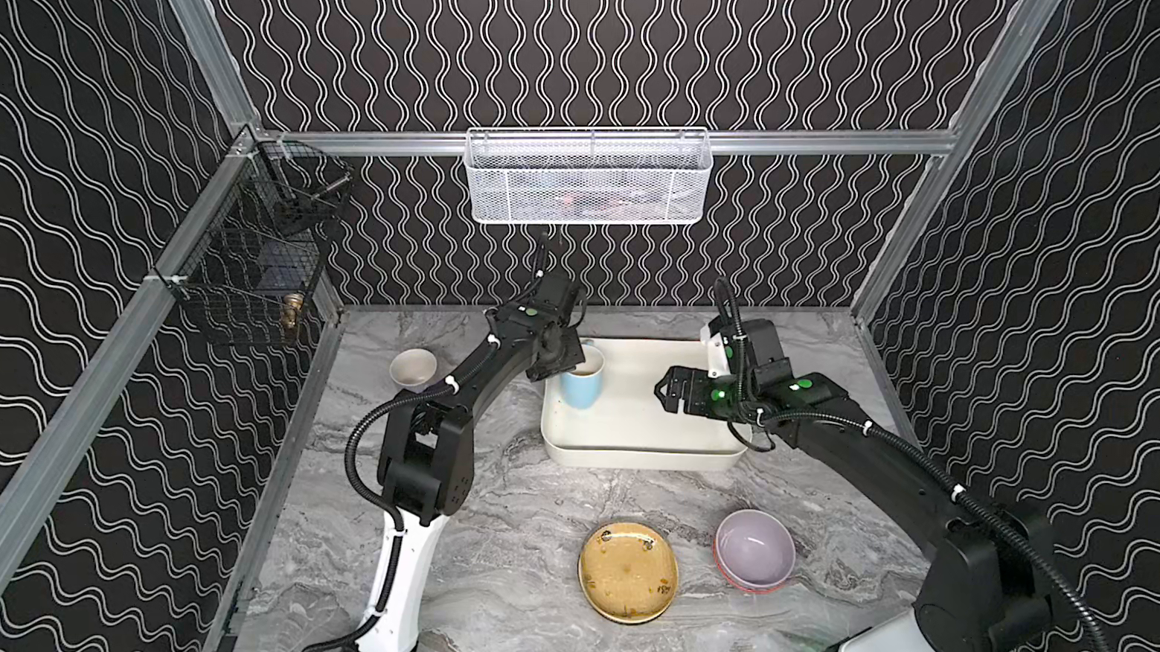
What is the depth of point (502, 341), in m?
0.702
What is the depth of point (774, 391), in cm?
62.0
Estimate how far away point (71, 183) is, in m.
0.603
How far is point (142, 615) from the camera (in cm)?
71.4
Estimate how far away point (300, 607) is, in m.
0.839
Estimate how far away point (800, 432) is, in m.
0.593
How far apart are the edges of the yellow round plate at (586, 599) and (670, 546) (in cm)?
15.2
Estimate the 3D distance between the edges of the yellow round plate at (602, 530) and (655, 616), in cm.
14.5
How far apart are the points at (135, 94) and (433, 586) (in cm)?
77.7
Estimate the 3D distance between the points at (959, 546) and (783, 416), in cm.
20.4
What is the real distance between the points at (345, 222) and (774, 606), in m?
1.032
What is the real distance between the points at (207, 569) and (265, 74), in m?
0.779
